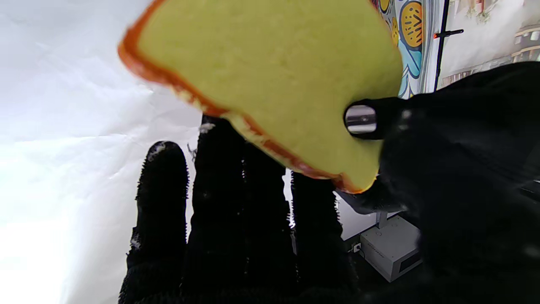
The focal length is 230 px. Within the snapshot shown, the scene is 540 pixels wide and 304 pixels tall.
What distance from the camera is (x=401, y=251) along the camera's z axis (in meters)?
1.81

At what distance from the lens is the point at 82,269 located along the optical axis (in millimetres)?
690

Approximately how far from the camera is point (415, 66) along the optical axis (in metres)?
1.06

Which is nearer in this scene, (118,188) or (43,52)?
(43,52)

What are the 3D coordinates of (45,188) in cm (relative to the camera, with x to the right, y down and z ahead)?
(-56.2, 8.6, 58.3)

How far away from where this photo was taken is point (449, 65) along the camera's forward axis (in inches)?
87.53

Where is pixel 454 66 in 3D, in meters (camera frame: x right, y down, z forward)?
(1.887, -0.865, 2.252)

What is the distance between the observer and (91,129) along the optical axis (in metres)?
0.63

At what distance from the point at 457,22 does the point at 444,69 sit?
1.384 feet

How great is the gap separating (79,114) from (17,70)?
142 millimetres

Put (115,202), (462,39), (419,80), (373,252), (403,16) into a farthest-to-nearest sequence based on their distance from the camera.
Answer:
(462,39), (373,252), (419,80), (403,16), (115,202)

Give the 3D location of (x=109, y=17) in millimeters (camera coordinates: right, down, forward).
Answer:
(-402, -356, 590)

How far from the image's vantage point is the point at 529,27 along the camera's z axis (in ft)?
7.92

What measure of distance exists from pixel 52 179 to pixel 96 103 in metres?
0.23

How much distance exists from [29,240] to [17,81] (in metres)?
0.40

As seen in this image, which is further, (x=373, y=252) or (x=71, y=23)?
(x=373, y=252)

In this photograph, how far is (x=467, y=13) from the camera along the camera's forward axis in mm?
2127

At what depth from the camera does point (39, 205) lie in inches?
22.93

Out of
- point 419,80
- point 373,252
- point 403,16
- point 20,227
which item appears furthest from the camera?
point 373,252

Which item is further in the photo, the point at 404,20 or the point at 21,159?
the point at 404,20

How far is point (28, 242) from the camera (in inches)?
23.08

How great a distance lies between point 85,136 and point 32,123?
0.356 ft

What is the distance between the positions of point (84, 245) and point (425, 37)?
153.4 cm
